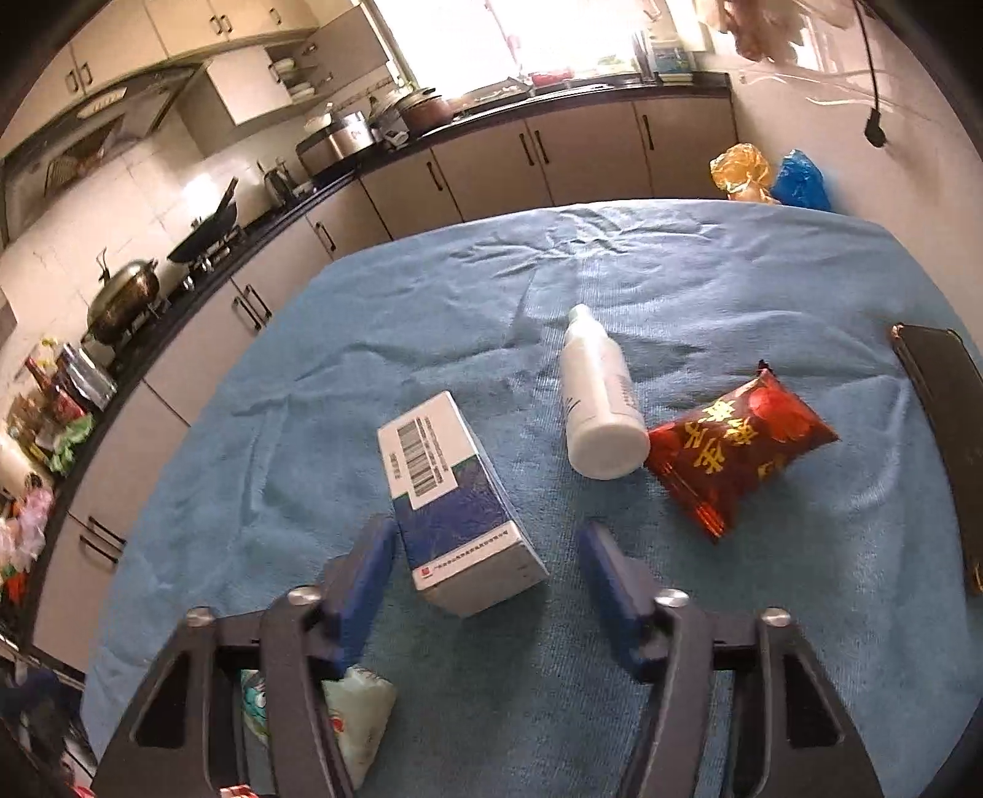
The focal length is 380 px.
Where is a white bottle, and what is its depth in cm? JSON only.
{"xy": [606, 425], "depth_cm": 12.7}
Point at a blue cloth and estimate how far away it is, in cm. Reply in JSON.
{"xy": [516, 699], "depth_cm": 10.3}
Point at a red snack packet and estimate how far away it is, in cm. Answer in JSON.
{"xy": [711, 455], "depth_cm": 10.9}
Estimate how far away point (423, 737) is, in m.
0.100
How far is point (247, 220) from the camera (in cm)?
129.6
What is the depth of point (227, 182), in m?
1.145
